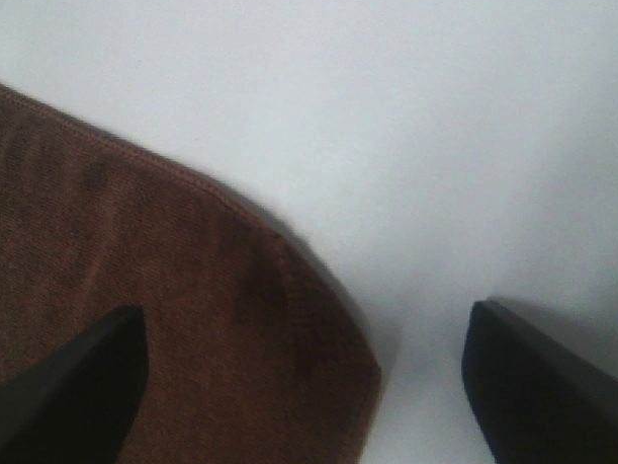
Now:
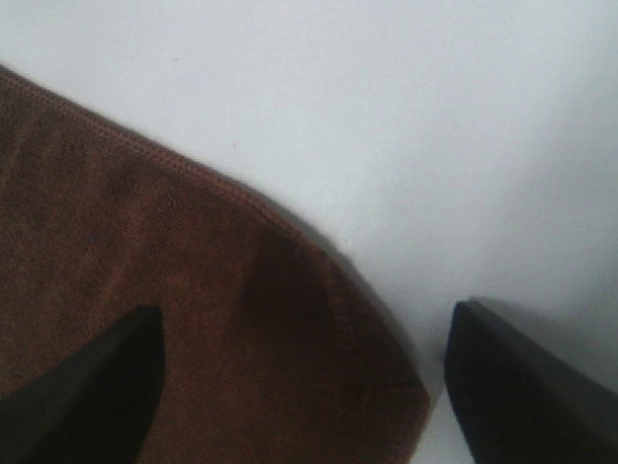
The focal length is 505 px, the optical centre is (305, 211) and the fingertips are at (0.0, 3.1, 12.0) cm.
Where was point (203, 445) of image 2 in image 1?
[180, 424]
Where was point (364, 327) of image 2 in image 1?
[315, 302]
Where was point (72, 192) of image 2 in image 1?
[53, 191]
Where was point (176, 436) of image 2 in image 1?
[156, 417]
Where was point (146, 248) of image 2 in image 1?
[120, 240]
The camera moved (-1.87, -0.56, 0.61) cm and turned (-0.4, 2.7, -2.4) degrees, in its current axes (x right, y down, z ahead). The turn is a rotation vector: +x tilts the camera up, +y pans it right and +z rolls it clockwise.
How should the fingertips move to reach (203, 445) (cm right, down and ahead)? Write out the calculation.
Same point in image 1: (180, 424)
Lens distortion: small
Corrected for the turn = (180, 424) rotated by (0.4, -2.7, 2.4) degrees = (146, 417)
Shift in x = 146 - 203 = -57 px
Pixels from centre = 146 - 305 = -159 px
Depth = (focal length · move right - pixels from centre · move ahead) / shift = (505 · (-1.87) - (-159) · 0.61) / (-57) = (-944.35 - (-96.99)) / (-57) = -847.36 / (-57) = 14.9 cm
Right of the camera = (x - centre x) · depth / focal length = (203 - 305) · 14.9 / 505 = -3.0 cm
Down from the camera = (y - centre y) · depth / focal length = (445 - 211) · 14.9 / 505 = 6.9 cm
From the fingertips = (right, down, depth) - fingertips = (-3.0, 6.9, 14.9) - (0.0, 3.1, 12.0) = (-3.0, 3.8, 2.9) cm
Between the fingers? no
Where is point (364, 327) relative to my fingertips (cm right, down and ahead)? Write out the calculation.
Same point in image 1: (315, 302)
Lens distortion: small
Corrected for the turn = (315, 302) rotated by (0.4, -2.7, 2.4) degrees = (287, 298)
Shift in x = 287 - 364 = -77 px
Pixels from centre = 287 - 305 = -18 px
Depth = (focal length · move right - pixels from centre · move ahead) / shift = (505 · (-1.87) - (-18) · 0.61) / (-77) = (-944.35 - (-10.98)) / (-77) = -933.37 / (-77) = 12.1 cm
Right of the camera = (x - centre x) · depth / focal length = (364 - 305) · 12.1 / 505 = 1.4 cm
Down from the camera = (y - centre y) · depth / focal length = (327 - 211) · 12.1 / 505 = 2.8 cm
From the fingertips = (right, down, depth) - fingertips = (1.4, 2.8, 12.1) - (0.0, 3.1, 12.0) = (1.4, -0.3, 0.1) cm
Between the fingers? yes
